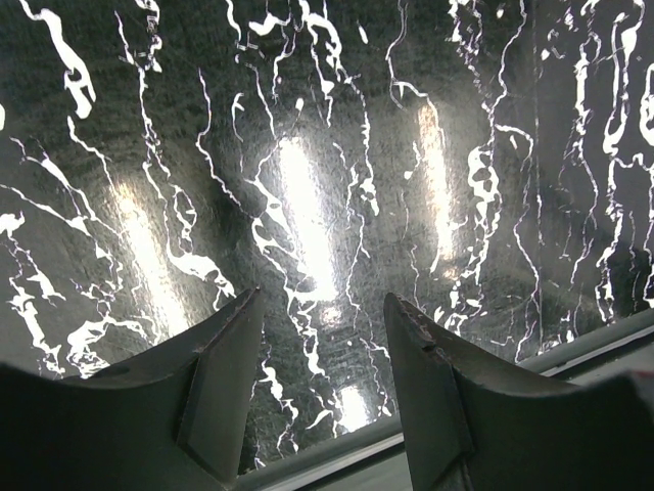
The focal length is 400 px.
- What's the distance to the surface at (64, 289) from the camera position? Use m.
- 0.238 m
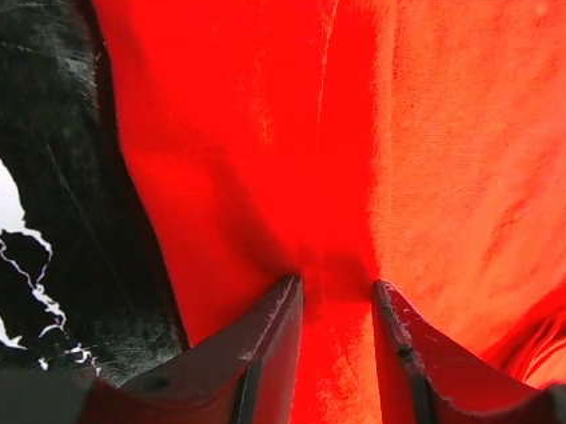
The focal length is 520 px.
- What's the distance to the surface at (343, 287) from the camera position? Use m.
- 0.151 m
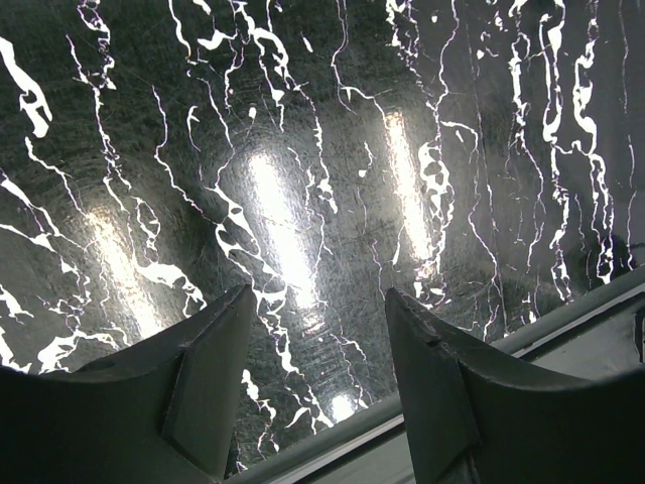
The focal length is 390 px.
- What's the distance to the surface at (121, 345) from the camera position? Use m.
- 0.260 m
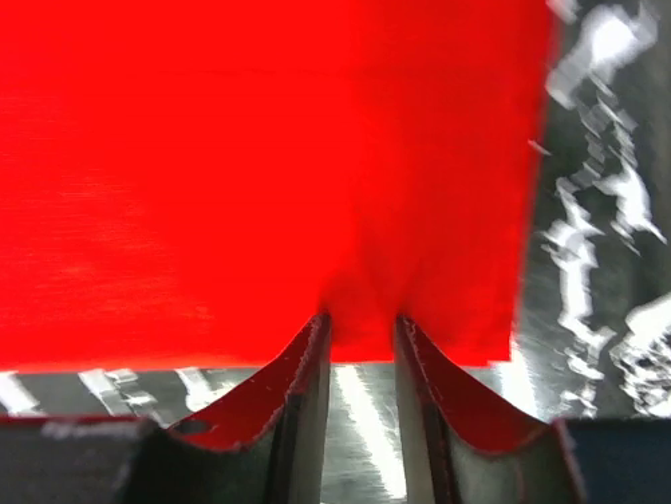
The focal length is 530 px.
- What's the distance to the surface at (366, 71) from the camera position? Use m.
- 0.114 m
